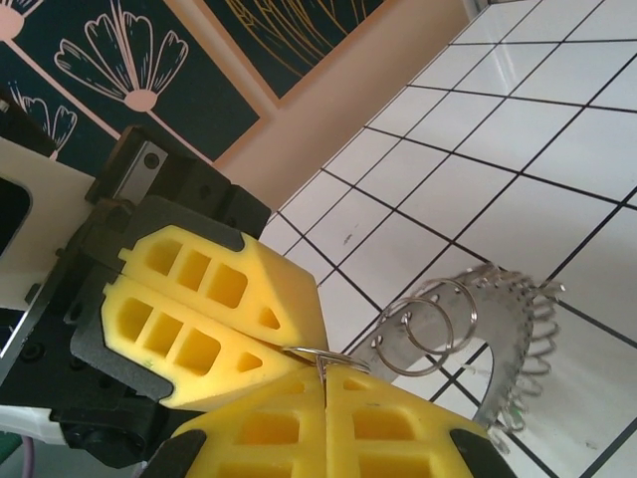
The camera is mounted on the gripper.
Going by depth from the camera, is point <33, 71> the nearer one relative to point <164, 338>? Answer yes or no. Answer: no
Give me the depth of point <363, 273>. Answer: From the lens, point <363, 273> is about 44.2 centimeters away.
how about point <261, 18>, is it farther than 20 centimeters from the camera
Answer yes or no. Answer: yes
What's the camera depth reading for point <342, 224>? Answer: Seen from the camera, point <342, 224> lies at a depth of 52.0 centimeters.
